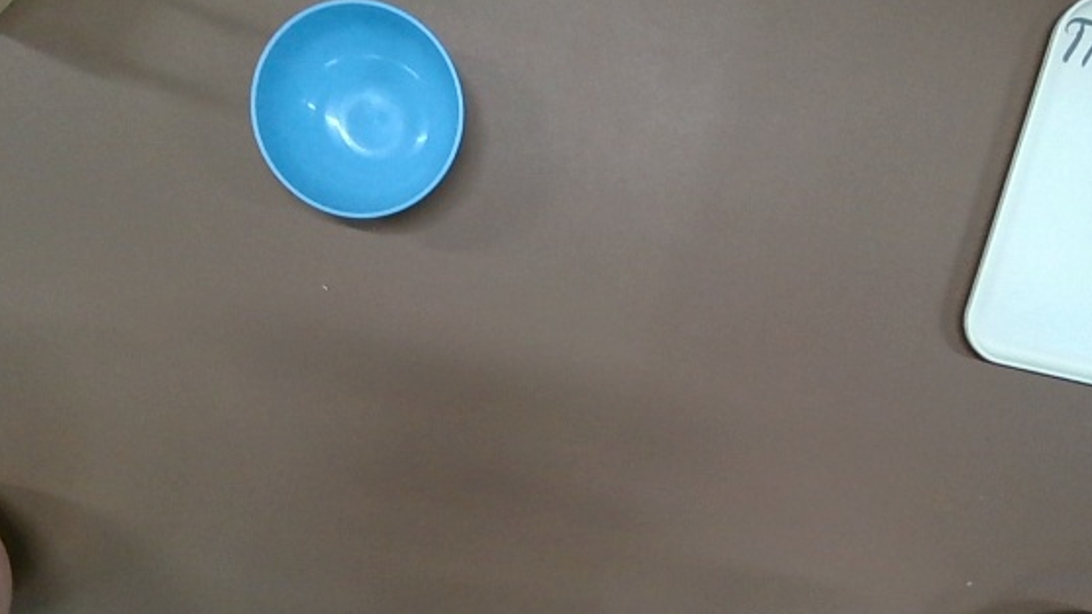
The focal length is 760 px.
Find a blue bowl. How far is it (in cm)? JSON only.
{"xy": [357, 102], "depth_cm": 51.4}
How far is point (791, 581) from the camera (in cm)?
59.6
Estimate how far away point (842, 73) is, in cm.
53.1
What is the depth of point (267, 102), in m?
0.48
